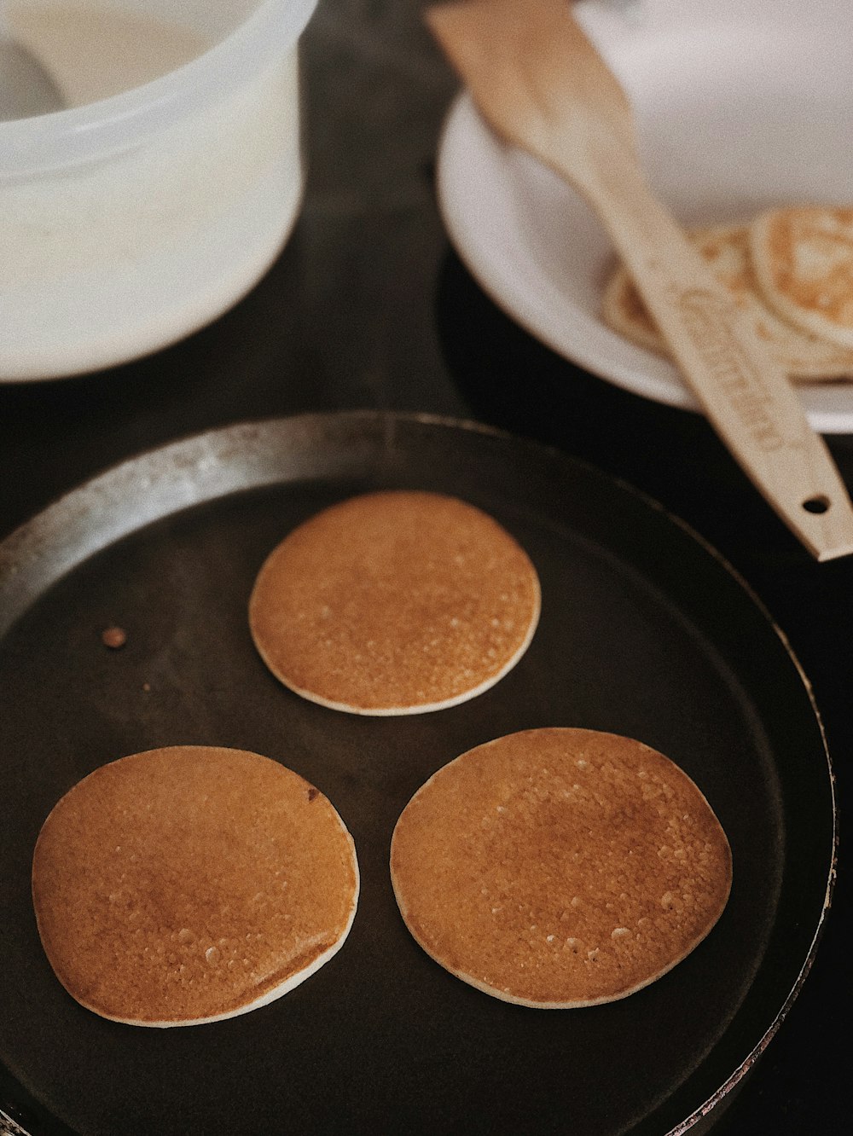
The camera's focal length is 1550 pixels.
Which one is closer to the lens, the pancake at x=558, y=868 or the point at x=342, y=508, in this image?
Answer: The pancake at x=558, y=868.
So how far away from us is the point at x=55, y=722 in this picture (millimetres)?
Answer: Estimated at 482 millimetres.
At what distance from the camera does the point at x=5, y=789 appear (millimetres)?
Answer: About 468 millimetres.
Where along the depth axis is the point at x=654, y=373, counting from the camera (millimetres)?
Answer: Somewhere near 507 millimetres.
